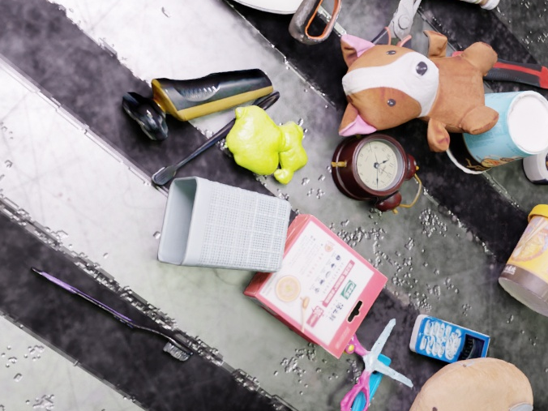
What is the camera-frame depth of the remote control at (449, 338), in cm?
95.9
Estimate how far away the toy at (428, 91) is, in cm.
87.3
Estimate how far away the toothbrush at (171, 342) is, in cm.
76.1
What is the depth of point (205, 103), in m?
0.78
